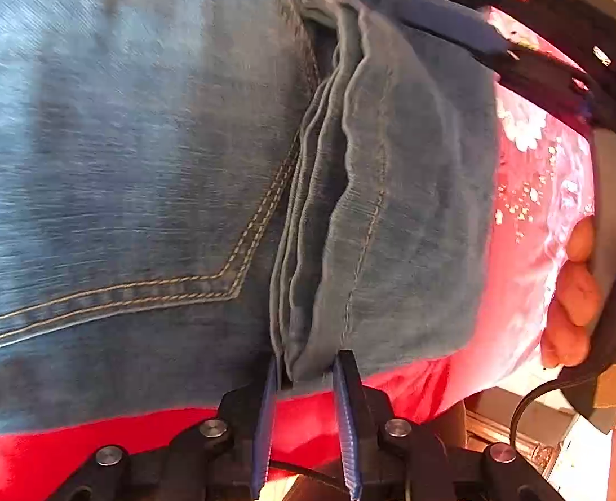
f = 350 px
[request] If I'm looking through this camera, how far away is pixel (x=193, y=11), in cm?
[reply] Looks like 8.5 cm.
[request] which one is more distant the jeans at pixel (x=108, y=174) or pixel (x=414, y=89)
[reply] I think pixel (x=414, y=89).
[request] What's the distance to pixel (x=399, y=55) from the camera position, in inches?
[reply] That's 4.4 in.
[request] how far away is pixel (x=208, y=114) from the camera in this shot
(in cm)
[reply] Close to 9.4 cm.
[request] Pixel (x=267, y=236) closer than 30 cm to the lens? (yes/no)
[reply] yes
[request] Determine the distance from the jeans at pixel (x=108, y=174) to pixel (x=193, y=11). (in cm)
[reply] Around 5.7 cm, point to point.
